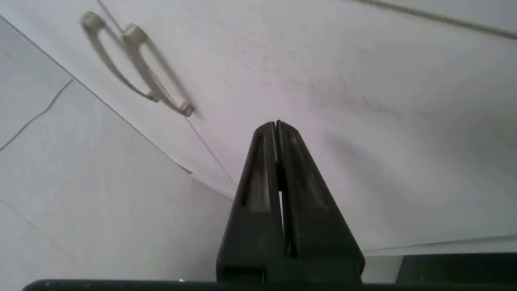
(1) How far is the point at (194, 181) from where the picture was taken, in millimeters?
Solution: 907 millimeters.
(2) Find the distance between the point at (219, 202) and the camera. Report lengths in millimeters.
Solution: 866 millimeters.
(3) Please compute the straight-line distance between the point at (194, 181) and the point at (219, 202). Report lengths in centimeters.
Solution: 11.5 centimeters.
